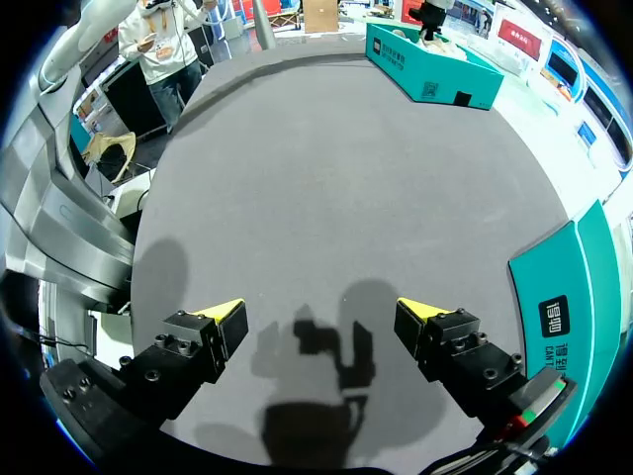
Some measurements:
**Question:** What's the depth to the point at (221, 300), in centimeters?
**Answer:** Close to 23.5 cm.

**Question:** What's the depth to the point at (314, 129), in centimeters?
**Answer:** Close to 36.0 cm.

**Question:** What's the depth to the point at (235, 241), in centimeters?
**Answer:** Close to 27.0 cm.

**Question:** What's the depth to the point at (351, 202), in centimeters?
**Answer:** Close to 28.6 cm.

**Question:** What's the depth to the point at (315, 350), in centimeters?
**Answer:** Close to 20.6 cm.

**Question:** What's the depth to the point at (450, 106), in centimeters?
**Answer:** Close to 39.8 cm.

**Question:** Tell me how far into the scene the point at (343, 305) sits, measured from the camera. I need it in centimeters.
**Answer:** I'd estimate 22.8 cm.

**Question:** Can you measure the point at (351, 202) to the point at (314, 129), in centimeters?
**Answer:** Approximately 17.4 cm.

